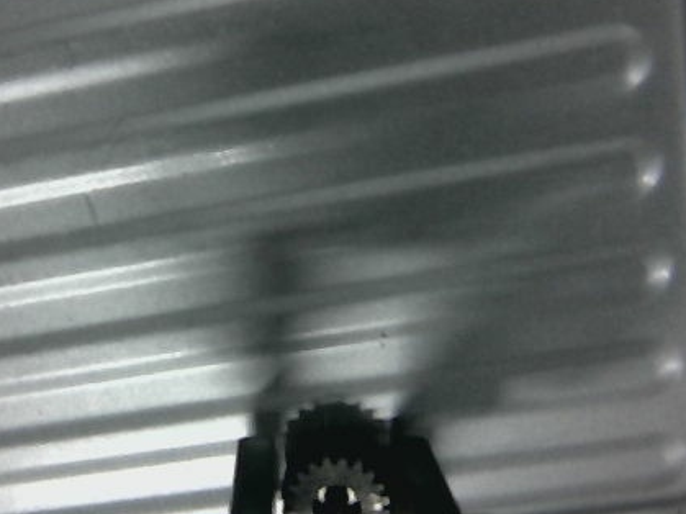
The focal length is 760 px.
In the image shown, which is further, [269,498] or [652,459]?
[652,459]

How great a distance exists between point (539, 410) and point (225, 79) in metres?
0.09

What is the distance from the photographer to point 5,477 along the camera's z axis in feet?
0.54

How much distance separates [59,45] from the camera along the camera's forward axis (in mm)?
138

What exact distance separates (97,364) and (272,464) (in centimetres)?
4.2

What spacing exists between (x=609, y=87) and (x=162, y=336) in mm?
98

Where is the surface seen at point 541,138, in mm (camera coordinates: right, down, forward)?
(37, -22, 144)

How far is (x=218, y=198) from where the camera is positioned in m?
0.15

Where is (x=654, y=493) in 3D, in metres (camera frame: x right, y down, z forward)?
(0.063, 0.048, 0.165)

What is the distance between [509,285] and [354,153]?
0.04 m

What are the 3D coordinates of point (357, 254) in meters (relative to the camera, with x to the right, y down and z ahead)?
(0.003, -0.001, 0.150)

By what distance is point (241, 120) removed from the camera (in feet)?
0.47

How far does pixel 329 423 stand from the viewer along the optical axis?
0.525 feet

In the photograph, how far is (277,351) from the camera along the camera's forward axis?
0.15 m

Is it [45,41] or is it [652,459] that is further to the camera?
[652,459]

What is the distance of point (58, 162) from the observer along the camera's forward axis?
14.4 centimetres

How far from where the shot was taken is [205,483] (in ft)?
0.54

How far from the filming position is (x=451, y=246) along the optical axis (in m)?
0.15

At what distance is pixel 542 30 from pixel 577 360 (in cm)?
6.5

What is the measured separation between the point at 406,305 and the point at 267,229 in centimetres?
3.1
